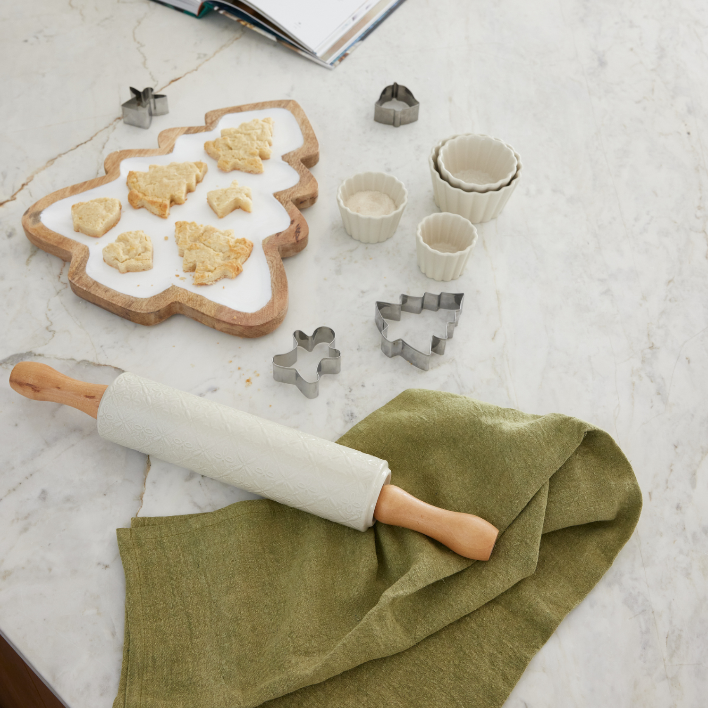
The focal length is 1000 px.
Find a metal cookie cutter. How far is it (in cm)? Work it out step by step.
Pixel: (417, 309)
Opposite edges: (381, 347), (464, 297)
Apparent span = √((464 - 381)² + (347 - 297)²) = 97 px
Physical span ≈ 8.8 cm
Distance from the camera = focal length · physical span / apparent span = 1000 · 8.8 / 97 = 90.7 cm
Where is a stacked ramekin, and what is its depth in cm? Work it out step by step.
Pixel: (467, 166)
Opposite edges: (430, 171), (519, 179)
Apparent span = √((519 - 430)² + (179 - 171)²) = 89 px
Physical span ≈ 8.6 cm
Distance from the camera = focal length · physical span / apparent span = 1000 · 8.6 / 89 = 96.6 cm
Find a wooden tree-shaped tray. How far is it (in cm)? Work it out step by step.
Pixel: (175, 291)
Opposite edges: (69, 273), (315, 200)
Apparent span = √((315 - 69)² + (273 - 200)²) = 257 px
Physical span ≈ 23.6 cm
Distance from the camera = focal length · physical span / apparent span = 1000 · 23.6 / 257 = 91.8 cm
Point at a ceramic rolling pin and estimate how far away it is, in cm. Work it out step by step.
Pixel: (254, 454)
Opposite edges: (13, 369), (495, 539)
Apparent span = √((495 - 13)² + (539 - 369)²) = 511 px
Physical span ≈ 40.4 cm
Distance from the camera = focal length · physical span / apparent span = 1000 · 40.4 / 511 = 79.1 cm
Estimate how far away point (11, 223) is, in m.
0.98
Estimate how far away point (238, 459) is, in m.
0.79
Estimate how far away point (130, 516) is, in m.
0.80
